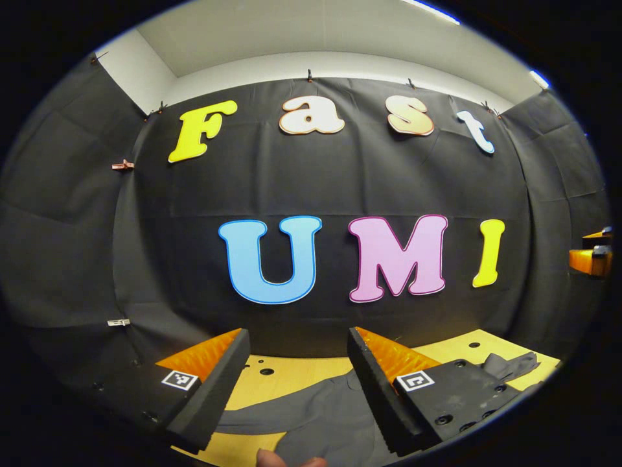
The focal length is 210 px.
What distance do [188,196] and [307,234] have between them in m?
0.446

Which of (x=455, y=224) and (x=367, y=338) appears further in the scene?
(x=455, y=224)

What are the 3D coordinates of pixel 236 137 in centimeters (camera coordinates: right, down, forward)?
(-26.8, -40.6, 65.5)

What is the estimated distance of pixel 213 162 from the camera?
64.6 cm

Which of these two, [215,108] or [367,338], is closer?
[367,338]

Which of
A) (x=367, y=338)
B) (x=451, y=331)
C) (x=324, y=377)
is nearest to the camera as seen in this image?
(x=367, y=338)

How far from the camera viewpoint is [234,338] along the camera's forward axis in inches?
4.63

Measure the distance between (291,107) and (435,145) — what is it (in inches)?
22.82

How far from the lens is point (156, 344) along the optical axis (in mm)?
533

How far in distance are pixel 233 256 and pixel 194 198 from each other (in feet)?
0.899

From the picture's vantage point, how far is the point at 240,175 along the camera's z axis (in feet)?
2.122

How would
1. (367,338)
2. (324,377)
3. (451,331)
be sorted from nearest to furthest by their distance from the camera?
(367,338) → (324,377) → (451,331)

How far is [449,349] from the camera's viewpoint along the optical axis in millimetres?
578

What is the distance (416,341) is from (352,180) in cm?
74.8

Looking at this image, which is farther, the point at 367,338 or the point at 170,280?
the point at 170,280

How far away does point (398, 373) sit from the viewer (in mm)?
71

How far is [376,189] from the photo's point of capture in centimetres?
63.5

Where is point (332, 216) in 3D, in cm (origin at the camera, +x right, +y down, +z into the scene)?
(6.6, -6.1, 64.1)

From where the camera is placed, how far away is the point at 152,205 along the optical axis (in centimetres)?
61.9

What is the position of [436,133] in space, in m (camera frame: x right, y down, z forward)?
(0.499, -0.445, 0.619)

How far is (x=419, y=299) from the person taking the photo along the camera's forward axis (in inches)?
24.70

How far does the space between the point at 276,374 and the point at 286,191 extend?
2.413ft

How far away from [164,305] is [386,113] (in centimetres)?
122.0
